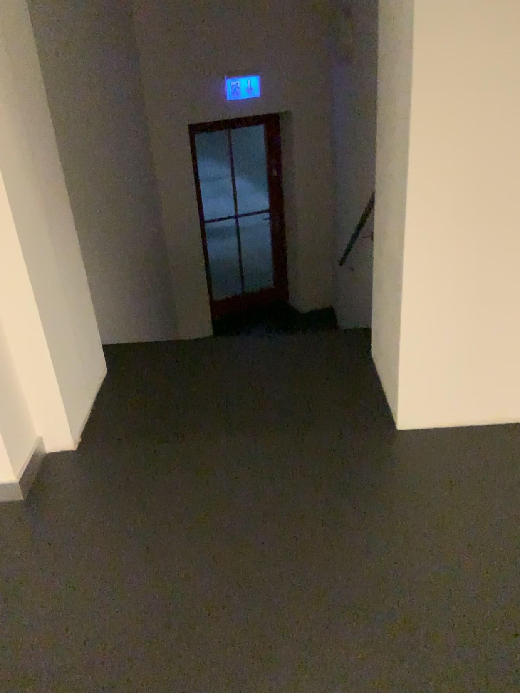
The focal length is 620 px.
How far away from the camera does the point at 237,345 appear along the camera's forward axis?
118 inches

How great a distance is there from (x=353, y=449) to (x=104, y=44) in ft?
10.3

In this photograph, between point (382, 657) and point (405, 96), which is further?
point (405, 96)

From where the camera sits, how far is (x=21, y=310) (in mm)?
2029

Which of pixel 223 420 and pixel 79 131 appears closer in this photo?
pixel 223 420

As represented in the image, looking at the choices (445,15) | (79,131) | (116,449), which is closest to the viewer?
(445,15)

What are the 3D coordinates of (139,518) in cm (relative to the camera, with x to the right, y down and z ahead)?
(-39, 56, 201)

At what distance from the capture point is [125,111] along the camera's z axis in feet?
14.9

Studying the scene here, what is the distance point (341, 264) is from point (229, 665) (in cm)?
318

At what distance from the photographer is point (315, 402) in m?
2.52

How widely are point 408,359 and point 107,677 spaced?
52.3 inches

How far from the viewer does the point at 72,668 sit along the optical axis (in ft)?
5.09

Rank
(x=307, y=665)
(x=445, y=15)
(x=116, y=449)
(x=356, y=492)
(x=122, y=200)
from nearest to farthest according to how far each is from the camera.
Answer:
(x=307, y=665)
(x=445, y=15)
(x=356, y=492)
(x=116, y=449)
(x=122, y=200)

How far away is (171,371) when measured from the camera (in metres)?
2.87

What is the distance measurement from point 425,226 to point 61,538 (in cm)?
151

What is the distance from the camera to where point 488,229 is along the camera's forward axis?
194cm

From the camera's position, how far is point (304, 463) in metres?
2.19

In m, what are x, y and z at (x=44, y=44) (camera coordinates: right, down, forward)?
(-0.84, -1.18, 2.39)

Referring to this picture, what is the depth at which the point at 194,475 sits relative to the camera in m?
2.18

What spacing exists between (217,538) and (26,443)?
0.77 m

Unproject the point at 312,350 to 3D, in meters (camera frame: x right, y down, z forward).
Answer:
(0.25, 0.02, 2.88)

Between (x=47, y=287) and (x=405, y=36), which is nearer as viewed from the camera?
(x=405, y=36)

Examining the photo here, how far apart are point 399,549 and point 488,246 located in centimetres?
98
